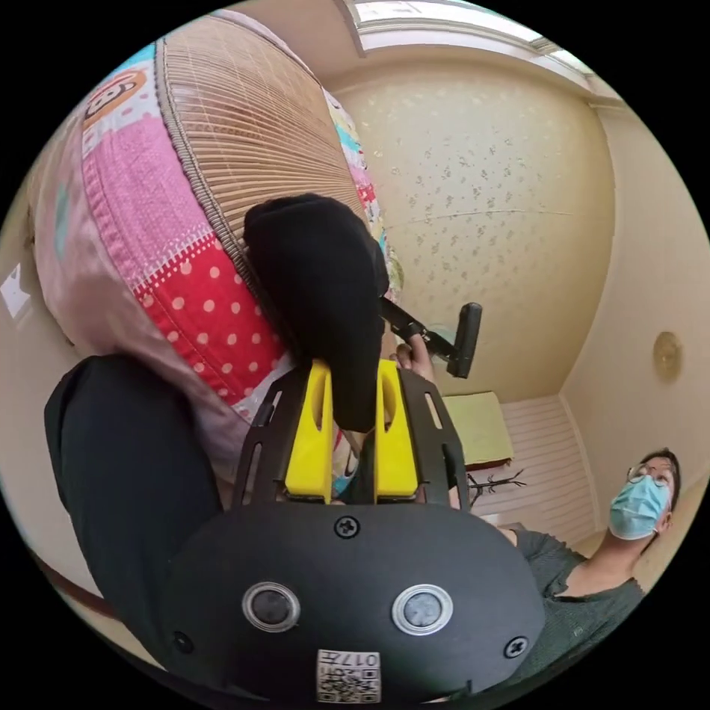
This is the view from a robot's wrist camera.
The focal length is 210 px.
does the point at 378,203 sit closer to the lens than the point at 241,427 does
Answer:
No.
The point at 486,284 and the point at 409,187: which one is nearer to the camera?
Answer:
point at 409,187
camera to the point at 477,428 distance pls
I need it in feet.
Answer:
7.5
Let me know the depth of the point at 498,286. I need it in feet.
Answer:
5.3
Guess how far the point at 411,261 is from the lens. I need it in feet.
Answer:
5.4
